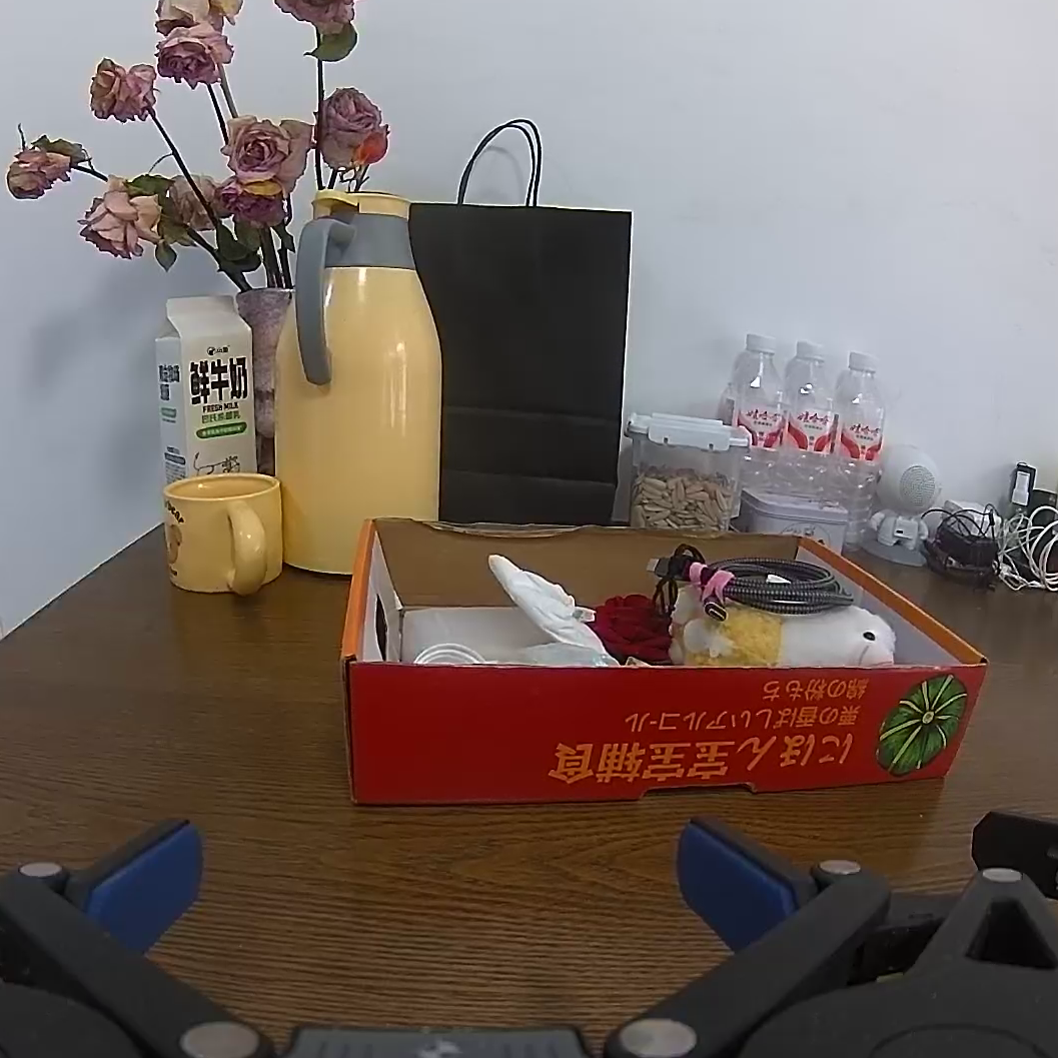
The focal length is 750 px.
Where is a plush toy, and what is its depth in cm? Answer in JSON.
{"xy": [789, 641], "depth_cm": 35.0}
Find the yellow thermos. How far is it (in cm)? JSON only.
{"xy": [362, 401], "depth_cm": 54.9}
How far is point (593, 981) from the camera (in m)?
0.236
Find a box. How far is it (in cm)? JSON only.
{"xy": [655, 737], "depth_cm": 31.5}
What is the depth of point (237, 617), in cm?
52.1
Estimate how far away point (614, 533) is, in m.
0.510
